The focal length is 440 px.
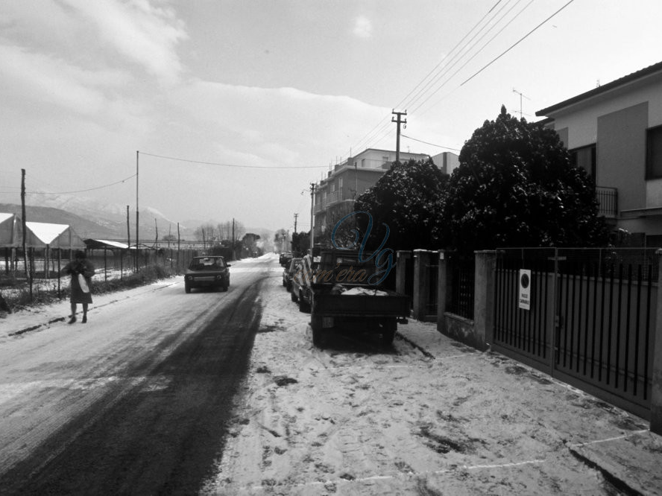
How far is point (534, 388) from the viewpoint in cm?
590

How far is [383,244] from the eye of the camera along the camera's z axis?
16039 mm

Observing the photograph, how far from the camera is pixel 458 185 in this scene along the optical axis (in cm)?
1024

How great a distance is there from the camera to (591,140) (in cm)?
1489

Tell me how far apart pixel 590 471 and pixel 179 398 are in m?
4.51

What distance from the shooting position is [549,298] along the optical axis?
644 centimetres

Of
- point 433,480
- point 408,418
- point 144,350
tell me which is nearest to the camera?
point 433,480

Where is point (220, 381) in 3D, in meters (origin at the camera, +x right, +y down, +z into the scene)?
(-1.57, 1.90, 6.28)

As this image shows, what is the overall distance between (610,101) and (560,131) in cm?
223

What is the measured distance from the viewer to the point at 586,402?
5283mm

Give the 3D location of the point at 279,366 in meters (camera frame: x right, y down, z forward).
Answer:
(-0.85, 1.94, 7.23)

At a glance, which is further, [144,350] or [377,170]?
[377,170]

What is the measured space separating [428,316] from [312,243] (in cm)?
3261

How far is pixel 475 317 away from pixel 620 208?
28.0 ft

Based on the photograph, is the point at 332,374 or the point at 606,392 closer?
the point at 606,392

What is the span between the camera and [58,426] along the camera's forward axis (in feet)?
15.1

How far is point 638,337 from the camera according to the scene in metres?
4.71

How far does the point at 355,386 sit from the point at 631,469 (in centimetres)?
334

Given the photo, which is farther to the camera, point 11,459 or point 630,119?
point 630,119

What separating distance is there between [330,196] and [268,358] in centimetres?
5551

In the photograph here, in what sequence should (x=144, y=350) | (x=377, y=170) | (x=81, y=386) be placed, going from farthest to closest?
(x=377, y=170), (x=144, y=350), (x=81, y=386)

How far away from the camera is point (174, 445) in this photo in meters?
4.15

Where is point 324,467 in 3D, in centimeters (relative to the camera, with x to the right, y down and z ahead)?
(-5, 187, 374)
